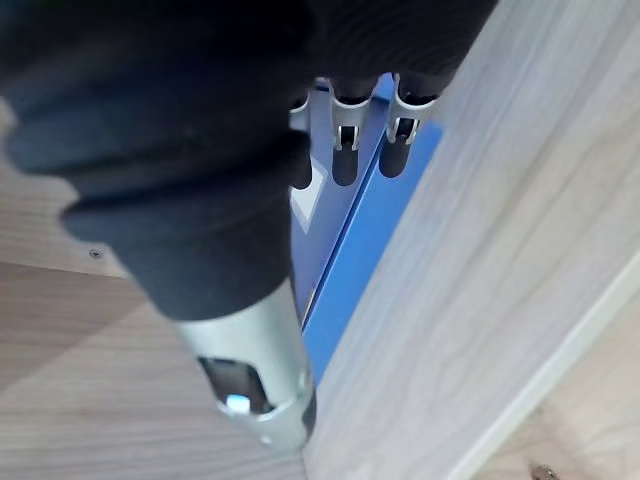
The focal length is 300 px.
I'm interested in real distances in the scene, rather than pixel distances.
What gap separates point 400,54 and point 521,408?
173 millimetres

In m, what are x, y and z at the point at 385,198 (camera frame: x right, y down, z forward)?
(0.053, -0.038, 0.220)

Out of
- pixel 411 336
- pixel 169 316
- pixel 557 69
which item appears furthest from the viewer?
pixel 411 336

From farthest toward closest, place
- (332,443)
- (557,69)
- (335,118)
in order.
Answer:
(332,443), (557,69), (335,118)

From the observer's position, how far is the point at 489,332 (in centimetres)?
15.8

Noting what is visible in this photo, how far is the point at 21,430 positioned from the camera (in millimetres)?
230

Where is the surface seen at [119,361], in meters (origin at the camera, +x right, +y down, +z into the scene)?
(-0.203, 0.117, 0.314)

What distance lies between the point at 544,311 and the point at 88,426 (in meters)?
0.341

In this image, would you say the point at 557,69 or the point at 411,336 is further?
the point at 411,336

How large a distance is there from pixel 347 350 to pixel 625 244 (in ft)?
0.657

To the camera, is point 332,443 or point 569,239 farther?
point 332,443

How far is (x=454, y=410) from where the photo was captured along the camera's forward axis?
16.6 centimetres

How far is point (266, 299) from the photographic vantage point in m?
0.063

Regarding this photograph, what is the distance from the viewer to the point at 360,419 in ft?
0.777

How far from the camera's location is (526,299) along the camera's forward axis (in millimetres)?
145

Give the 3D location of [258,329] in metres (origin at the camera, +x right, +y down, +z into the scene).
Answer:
(-0.012, 0.017, 0.065)

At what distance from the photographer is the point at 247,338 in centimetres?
6.4

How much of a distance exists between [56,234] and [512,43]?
0.475 meters

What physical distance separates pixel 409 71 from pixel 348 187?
0.160 metres

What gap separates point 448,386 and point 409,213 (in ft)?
0.401

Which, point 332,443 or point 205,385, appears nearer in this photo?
point 332,443

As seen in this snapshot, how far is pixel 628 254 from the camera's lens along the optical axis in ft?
0.377

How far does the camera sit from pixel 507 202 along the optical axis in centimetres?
16.3
